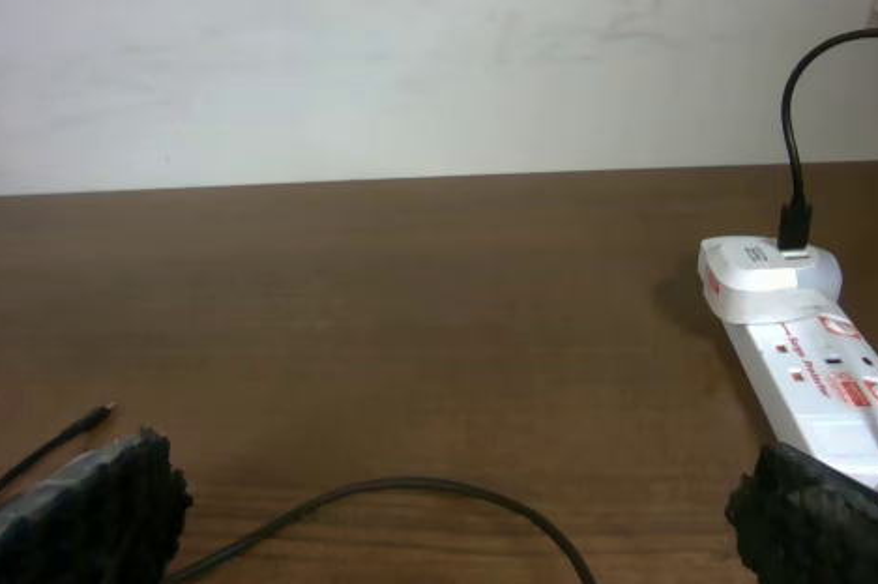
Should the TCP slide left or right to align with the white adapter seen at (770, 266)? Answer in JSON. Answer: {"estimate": "right"}
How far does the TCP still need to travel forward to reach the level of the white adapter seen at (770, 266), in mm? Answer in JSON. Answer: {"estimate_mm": 238}
